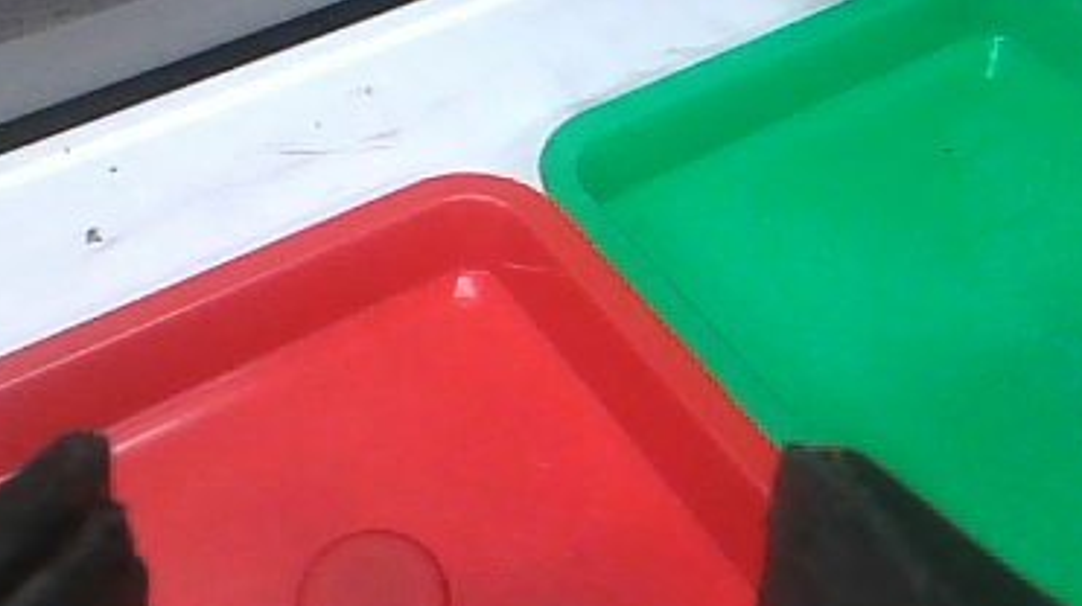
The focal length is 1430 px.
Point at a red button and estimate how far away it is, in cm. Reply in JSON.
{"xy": [371, 589], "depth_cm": 35.4}
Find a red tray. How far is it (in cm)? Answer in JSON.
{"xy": [430, 365], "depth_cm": 49.9}
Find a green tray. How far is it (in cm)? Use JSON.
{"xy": [981, 246], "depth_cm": 54.0}
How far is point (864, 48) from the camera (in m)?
0.596
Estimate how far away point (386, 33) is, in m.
0.631
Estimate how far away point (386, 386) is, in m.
0.493
